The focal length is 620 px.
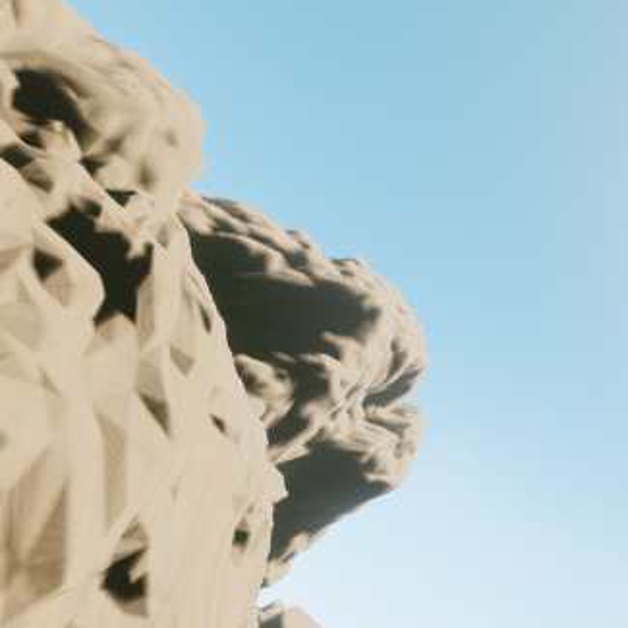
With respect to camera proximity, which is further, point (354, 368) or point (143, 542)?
point (354, 368)

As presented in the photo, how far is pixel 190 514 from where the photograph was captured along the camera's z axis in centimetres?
1573

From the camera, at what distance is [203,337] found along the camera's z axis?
1774cm

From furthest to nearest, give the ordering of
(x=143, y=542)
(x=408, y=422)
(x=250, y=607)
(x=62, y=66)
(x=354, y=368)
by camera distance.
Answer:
(x=408, y=422), (x=354, y=368), (x=62, y=66), (x=250, y=607), (x=143, y=542)

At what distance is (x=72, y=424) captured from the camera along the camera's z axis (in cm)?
1277

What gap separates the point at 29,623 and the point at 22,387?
13.7 ft

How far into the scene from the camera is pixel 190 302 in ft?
60.2

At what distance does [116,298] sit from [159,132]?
33.7ft

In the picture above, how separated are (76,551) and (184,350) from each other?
21.0 ft

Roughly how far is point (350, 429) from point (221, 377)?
29.0 metres

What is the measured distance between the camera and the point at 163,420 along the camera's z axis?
14601 mm

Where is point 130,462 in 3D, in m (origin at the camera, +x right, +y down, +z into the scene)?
(-3.53, 3.02, 13.07)

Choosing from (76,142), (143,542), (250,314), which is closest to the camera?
(143,542)

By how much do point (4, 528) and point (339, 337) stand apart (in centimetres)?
2815

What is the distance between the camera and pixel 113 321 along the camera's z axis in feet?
52.0

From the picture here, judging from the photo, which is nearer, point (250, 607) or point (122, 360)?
point (122, 360)

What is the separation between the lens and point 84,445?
12.7 metres

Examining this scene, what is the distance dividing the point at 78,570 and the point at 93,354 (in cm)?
492

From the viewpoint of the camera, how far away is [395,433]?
158 feet

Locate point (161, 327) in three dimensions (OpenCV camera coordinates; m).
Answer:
(-3.69, 0.39, 16.53)

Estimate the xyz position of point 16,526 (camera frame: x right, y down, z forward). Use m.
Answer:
(-4.73, 3.51, 10.96)

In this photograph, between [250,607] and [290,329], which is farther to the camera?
[290,329]

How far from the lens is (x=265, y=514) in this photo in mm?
20122
